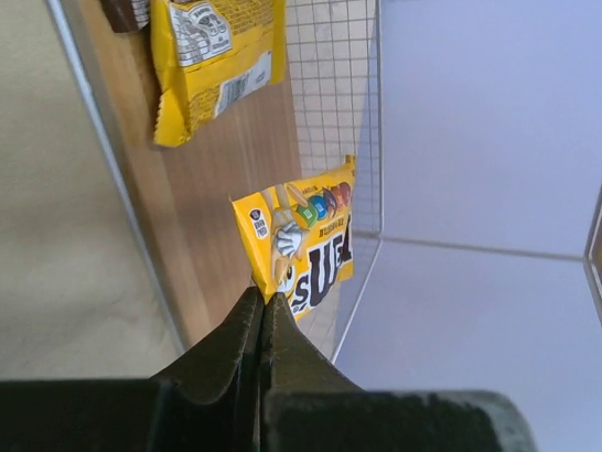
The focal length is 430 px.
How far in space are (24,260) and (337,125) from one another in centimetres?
25.6

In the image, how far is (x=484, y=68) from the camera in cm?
60.6

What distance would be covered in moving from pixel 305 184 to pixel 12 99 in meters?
0.11

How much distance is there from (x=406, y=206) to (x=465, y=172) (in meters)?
0.09

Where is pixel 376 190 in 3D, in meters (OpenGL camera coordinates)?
(0.065, 0.031, -0.374)

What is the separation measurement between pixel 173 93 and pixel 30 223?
7.9 centimetres

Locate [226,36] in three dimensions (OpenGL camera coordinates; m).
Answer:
(-0.035, 0.089, -0.202)

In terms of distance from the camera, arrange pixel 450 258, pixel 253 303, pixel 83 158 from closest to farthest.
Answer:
pixel 253 303 < pixel 83 158 < pixel 450 258

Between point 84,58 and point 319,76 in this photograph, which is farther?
point 319,76

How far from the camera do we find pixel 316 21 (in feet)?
1.03

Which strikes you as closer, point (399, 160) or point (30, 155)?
point (30, 155)

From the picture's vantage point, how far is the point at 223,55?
0.20 metres

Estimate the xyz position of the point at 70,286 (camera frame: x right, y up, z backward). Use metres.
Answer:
(-0.097, -0.025, -0.177)

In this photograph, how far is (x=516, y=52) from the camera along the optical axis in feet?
1.95

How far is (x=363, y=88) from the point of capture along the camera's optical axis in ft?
1.09

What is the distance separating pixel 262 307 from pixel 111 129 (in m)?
0.11

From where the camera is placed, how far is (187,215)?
0.23m

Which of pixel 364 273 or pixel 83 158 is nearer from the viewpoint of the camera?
pixel 83 158

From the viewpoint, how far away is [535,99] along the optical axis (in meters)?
0.58

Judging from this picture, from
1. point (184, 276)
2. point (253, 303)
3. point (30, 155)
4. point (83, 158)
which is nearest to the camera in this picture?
point (253, 303)

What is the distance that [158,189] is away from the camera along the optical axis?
20.4 centimetres

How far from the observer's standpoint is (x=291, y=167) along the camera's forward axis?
14.15 inches

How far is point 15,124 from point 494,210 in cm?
56.2
